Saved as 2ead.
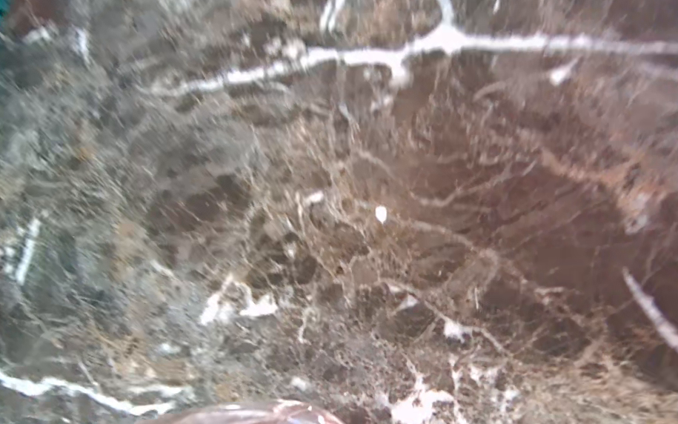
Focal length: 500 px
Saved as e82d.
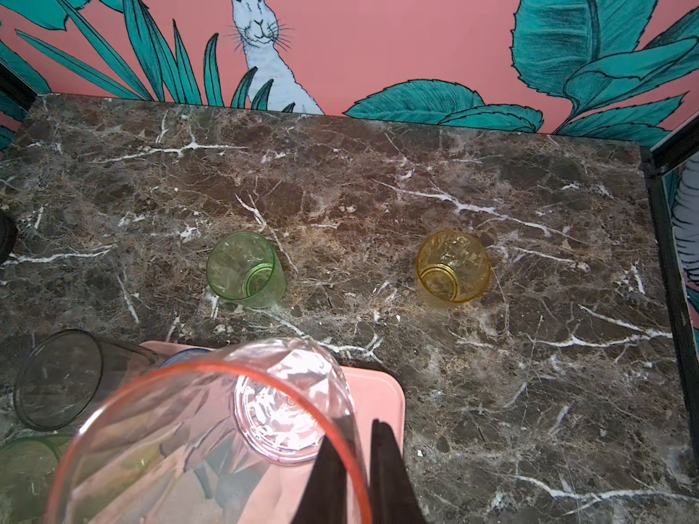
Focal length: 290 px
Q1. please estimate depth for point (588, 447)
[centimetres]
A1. 34.2 centimeters.

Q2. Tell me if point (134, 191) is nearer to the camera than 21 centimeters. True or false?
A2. False.

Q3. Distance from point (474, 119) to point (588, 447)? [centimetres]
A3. 47.3 centimeters.

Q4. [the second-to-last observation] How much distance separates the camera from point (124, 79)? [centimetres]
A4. 34.0 centimeters.

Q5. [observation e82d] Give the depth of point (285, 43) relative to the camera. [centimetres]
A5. 45.6 centimeters.

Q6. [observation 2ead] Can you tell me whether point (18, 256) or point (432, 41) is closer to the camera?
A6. Point (432, 41).

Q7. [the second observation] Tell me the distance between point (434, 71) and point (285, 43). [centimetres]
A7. 22.9 centimeters.

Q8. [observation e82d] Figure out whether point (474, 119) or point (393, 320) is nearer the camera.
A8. Point (393, 320).

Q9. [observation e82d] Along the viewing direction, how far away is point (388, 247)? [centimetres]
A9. 44.5 centimeters.

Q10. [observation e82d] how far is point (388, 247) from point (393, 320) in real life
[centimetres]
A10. 10.4 centimeters.

